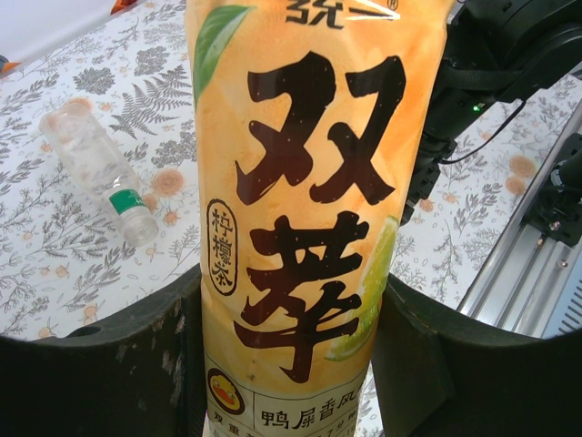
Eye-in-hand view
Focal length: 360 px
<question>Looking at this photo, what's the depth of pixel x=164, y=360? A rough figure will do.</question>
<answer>3 in</answer>
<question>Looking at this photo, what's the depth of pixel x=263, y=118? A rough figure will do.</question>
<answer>3 in</answer>
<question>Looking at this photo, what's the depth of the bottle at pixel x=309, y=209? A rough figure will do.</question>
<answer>3 in</answer>
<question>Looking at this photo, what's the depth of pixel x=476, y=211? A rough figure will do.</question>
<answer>19 in</answer>
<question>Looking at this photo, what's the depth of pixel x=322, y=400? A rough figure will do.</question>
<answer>4 in</answer>
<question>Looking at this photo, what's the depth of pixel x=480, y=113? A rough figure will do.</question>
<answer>11 in</answer>
